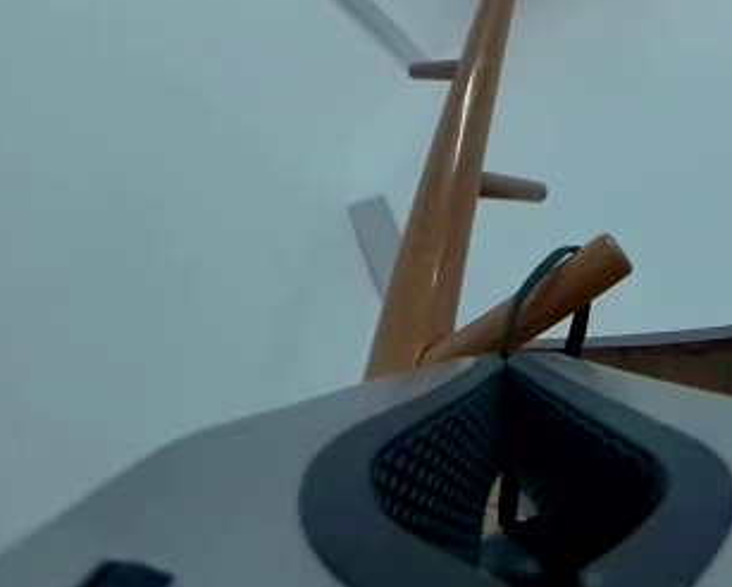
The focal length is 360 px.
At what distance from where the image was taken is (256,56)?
0.663 m

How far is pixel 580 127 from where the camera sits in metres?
0.574

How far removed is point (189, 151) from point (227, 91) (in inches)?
5.60

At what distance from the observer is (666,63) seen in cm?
43.0

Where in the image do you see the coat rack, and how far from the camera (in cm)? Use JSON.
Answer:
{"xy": [454, 199], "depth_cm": 16.1}

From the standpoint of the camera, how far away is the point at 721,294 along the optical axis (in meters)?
0.308

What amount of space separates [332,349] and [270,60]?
1.982ft

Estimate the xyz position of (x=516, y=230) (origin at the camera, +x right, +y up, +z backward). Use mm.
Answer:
(279, 112, -634)

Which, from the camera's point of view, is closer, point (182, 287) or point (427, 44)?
point (182, 287)

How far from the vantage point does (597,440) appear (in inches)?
2.69

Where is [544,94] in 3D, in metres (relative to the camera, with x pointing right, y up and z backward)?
(0.414, 0.473, -0.697)

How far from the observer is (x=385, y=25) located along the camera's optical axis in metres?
0.804

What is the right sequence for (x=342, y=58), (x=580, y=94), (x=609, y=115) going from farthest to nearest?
(x=342, y=58) > (x=580, y=94) > (x=609, y=115)

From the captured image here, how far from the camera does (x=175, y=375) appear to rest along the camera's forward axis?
0.602m

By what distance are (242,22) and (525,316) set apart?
830mm

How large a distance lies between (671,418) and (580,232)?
21.61 inches

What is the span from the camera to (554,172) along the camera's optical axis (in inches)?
23.58

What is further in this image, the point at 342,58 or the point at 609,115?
the point at 342,58
